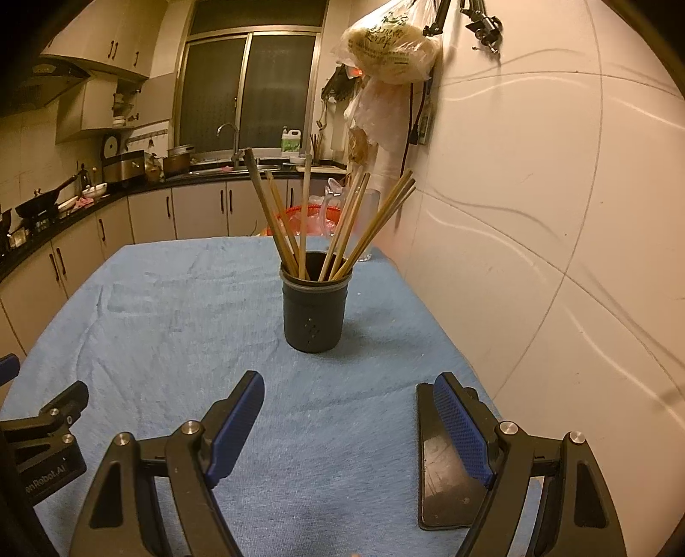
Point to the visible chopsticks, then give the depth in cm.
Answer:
(346, 231), 31.0 cm

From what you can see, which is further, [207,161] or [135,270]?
[207,161]

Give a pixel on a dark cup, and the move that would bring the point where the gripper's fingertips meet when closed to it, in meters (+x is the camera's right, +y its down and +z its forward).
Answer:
(315, 313), offset (-0.034, -0.025, 0.154)

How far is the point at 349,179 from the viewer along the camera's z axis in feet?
4.24

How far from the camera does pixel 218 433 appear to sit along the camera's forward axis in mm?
68

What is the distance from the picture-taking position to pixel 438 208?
1.825ft

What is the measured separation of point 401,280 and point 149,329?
45.0 centimetres

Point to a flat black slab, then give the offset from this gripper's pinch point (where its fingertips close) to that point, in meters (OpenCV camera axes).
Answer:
(441, 493), offset (0.081, 0.126, 0.042)

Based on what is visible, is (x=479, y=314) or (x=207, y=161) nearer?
(x=479, y=314)

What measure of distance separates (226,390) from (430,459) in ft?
0.71

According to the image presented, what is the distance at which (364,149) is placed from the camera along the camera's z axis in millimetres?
1008

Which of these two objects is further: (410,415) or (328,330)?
(328,330)

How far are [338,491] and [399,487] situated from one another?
2.08 inches

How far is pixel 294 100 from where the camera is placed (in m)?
1.59

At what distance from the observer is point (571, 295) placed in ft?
0.81

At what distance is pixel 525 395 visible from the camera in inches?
12.51

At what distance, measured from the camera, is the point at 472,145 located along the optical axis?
0.41 meters

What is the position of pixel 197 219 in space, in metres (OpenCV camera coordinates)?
(-0.904, -0.510, 1.370)

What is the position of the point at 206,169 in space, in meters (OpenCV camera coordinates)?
(-1.043, -1.002, 1.592)

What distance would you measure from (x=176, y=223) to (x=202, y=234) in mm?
197
